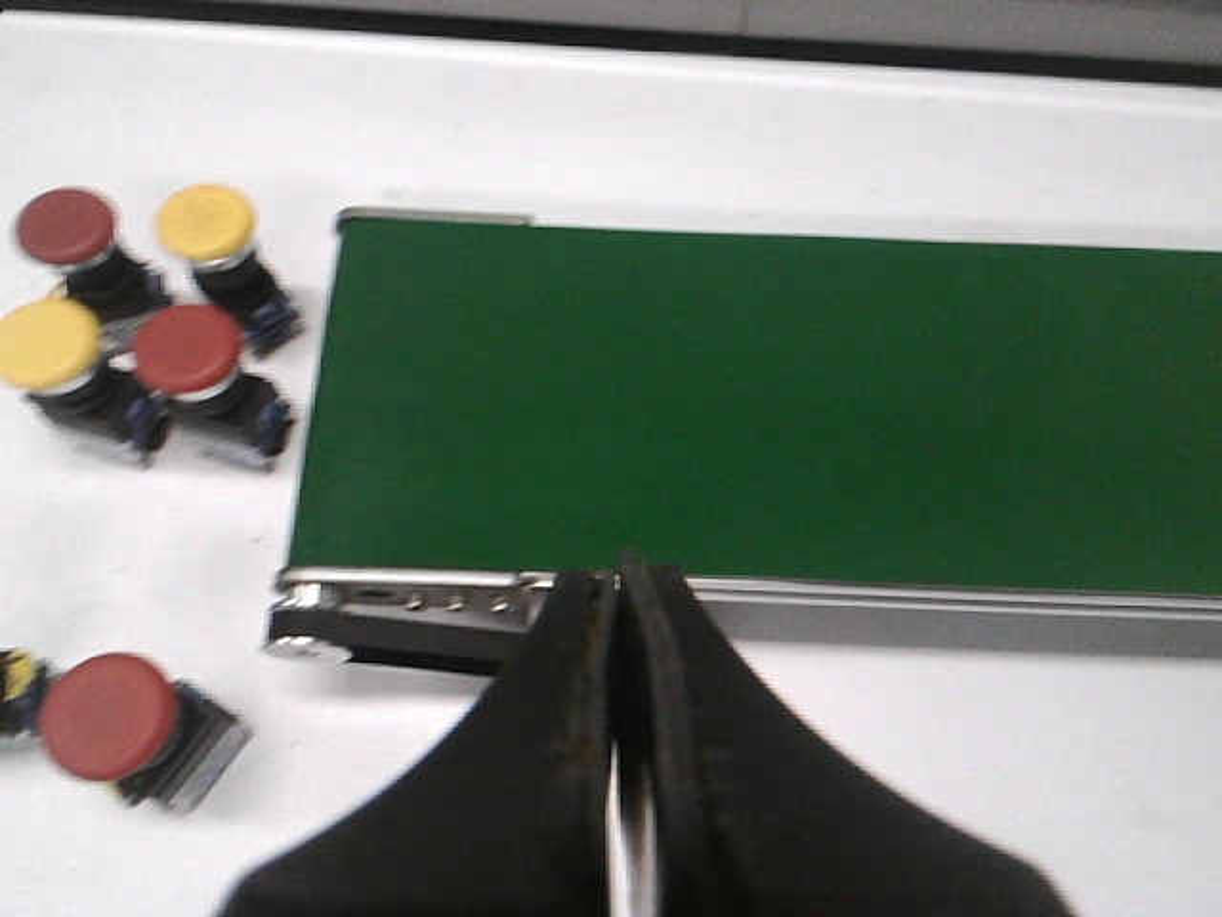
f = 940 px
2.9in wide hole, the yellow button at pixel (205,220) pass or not yes
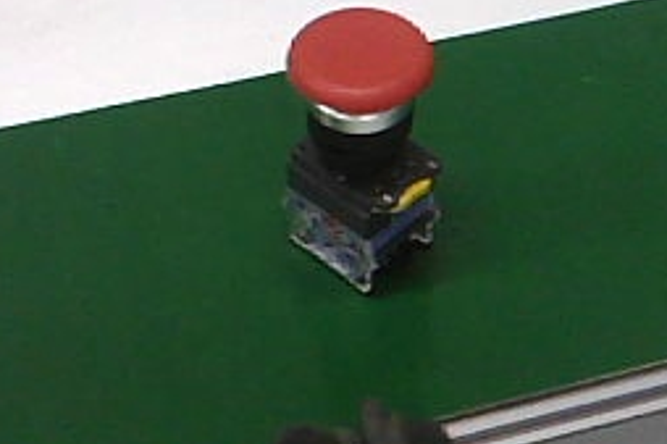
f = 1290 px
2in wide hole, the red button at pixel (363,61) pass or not yes
